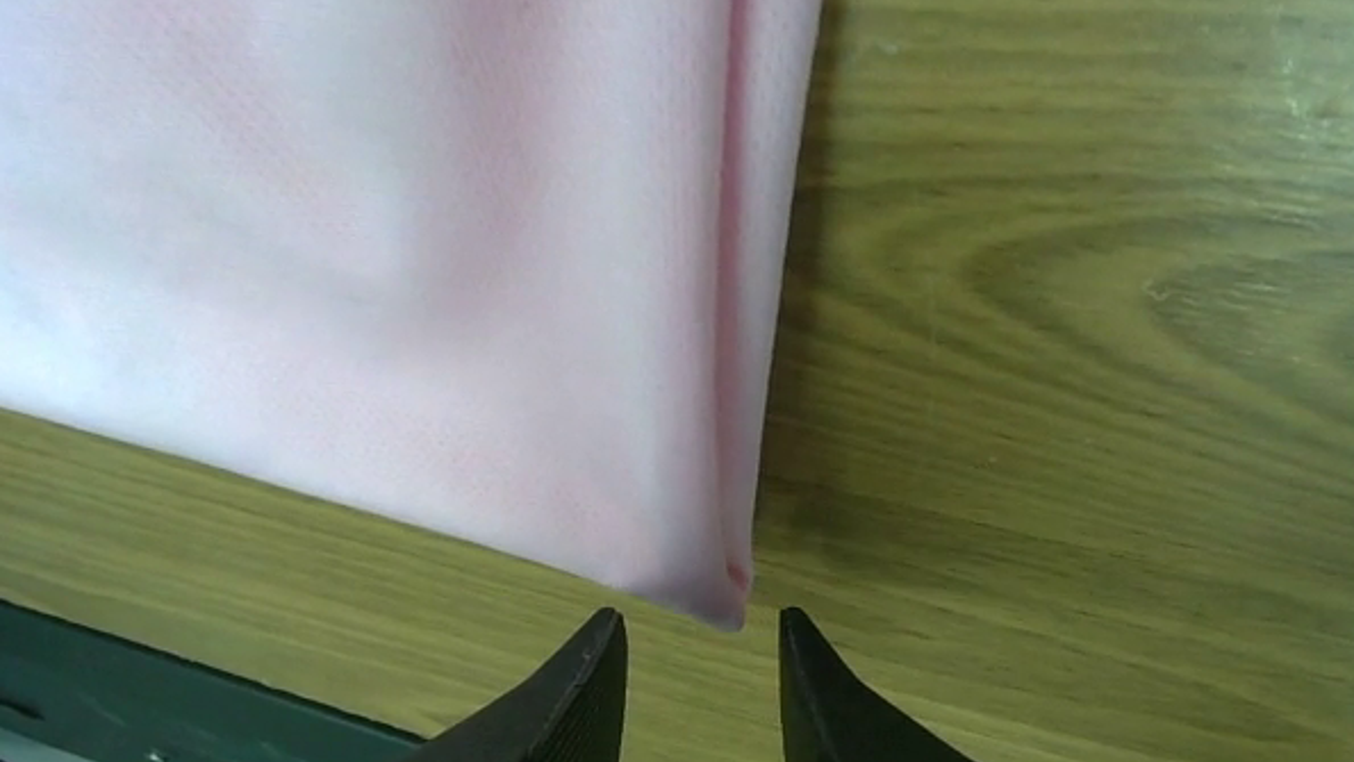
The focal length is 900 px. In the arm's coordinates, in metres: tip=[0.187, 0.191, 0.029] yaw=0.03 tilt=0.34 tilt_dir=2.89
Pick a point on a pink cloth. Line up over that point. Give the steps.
Pink cloth: at (397, 237)
Spot straight below the gripper: (702, 618)
Gap right in the picture ≈ -0.047 m
Gap up in the picture ≈ 0.057 m
Picture right, in the arm's axes = (cos(yaw), sin(yaw)) = (cos(0.03), sin(0.03)) = (1.000, 0.030)
Picture up, in the arm's axes = (-sin(yaw), cos(yaw)) = (-0.030, 1.000)
Move = gap right × picture right + gap up × picture up = -0.047 × (1.000, 0.030) + 0.057 × (-0.030, 1.000) = (-0.049, 0.056) m
Target = tip + move = (0.187, 0.191) + (-0.049, 0.056) = (0.138, 0.247) m
Length of the move = √((-0.049)² + 0.056²) = 0.074 m
Lined up to begin with (within 0.02 m)? 0.074 ≥ 0.02, so no
